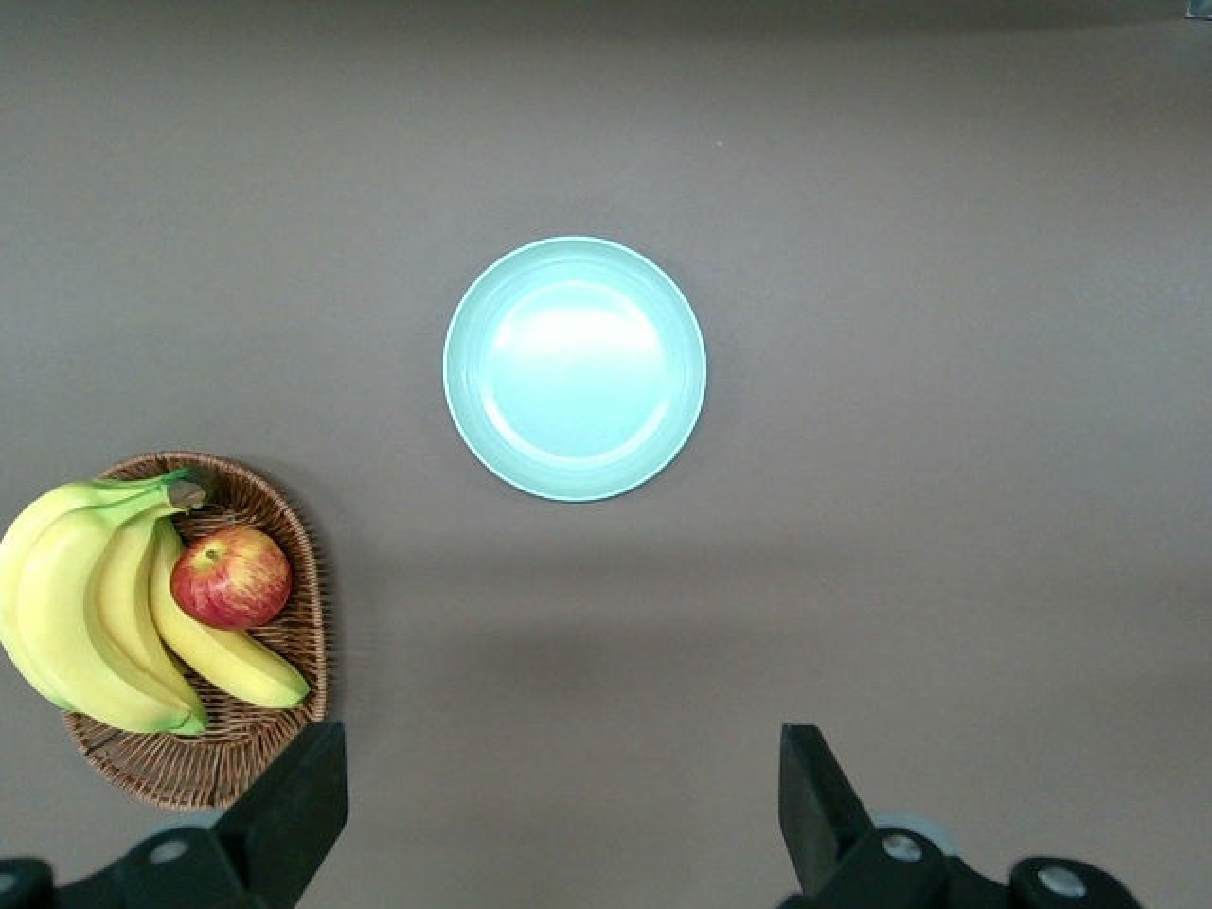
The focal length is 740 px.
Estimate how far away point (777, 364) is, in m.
0.58
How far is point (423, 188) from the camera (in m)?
0.57
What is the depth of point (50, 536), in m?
0.47
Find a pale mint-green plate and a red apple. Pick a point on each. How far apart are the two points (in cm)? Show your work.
Pale mint-green plate: pixel (572, 370), depth ≈ 57.1 cm
Red apple: pixel (230, 578), depth ≈ 51.6 cm
Gap in the image plane ≈ 28.5 cm
Depth gap = 57.1 - 51.6 = 5.5 cm
Total distance = √(gap in the image plane² + depth gap²) = √(28.5² + 5.5²) = 29.0 cm
